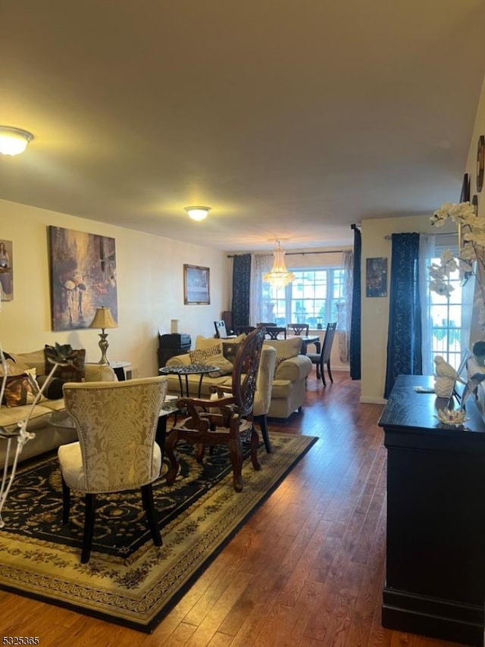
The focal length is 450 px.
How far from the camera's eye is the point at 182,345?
23.5 ft

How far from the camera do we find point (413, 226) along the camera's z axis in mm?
5789

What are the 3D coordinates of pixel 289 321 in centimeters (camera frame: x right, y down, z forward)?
(98, -4, 951)

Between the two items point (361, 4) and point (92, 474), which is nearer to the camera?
point (361, 4)

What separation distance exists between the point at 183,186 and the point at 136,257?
2.79 meters

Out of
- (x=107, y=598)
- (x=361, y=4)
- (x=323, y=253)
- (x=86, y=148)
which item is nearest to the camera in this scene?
(x=361, y=4)

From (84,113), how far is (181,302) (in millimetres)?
5439

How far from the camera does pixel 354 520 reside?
110 inches

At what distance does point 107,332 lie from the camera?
6148 mm

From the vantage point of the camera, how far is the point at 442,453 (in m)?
1.87

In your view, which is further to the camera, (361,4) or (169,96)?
(169,96)

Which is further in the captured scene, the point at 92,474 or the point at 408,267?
the point at 408,267

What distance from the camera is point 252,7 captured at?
1.64 metres

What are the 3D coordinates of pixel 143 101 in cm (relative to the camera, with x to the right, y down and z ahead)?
(-53, -119, 241)

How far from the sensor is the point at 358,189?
4.37 m

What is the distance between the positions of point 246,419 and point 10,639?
7.68ft

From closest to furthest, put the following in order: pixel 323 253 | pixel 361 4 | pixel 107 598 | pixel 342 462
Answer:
pixel 361 4, pixel 107 598, pixel 342 462, pixel 323 253

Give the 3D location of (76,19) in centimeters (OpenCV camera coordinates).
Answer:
(-63, -115, 171)

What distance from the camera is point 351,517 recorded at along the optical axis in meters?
2.83

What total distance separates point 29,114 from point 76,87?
509 millimetres

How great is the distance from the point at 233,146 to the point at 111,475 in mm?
2241

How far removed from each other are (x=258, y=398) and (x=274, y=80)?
8.37 ft

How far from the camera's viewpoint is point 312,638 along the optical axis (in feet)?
5.97
